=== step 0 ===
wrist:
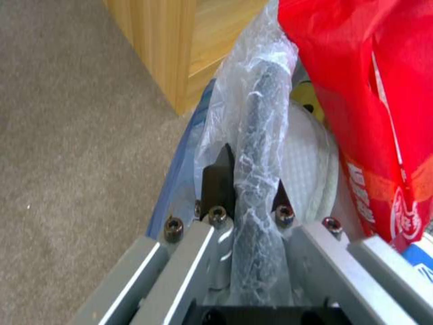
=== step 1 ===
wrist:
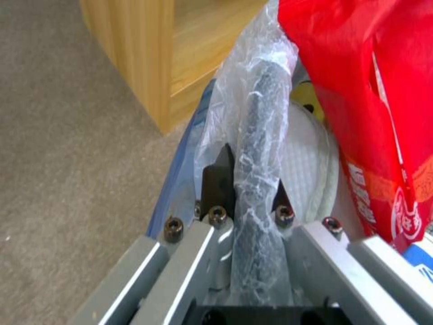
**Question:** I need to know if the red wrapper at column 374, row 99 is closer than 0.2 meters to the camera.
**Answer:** yes

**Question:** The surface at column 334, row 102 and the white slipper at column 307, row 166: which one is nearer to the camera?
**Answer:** Closer: the surface at column 334, row 102

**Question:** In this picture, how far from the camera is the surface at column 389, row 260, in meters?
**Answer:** Roughly 0.069 meters.

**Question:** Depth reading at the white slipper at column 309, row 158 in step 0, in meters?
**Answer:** Its depth is about 0.130 meters.

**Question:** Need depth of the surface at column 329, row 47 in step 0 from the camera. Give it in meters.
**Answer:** It's roughly 0.096 meters from the lens.

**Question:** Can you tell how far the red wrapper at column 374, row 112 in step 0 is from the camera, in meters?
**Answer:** Close to 0.103 meters.

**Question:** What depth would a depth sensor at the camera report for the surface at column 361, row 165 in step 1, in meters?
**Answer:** That's 0.122 meters.

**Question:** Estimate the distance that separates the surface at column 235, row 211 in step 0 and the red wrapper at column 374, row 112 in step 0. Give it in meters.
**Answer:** Around 0.075 meters, point to point.

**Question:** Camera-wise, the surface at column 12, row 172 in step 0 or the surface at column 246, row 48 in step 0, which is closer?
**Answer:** The surface at column 246, row 48 in step 0 is nearer the lens.

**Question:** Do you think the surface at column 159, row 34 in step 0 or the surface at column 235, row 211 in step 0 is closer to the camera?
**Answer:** It's the surface at column 235, row 211 in step 0.

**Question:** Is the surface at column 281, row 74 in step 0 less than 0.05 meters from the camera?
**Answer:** no

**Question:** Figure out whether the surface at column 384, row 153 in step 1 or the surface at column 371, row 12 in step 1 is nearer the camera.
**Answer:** It's the surface at column 371, row 12 in step 1.

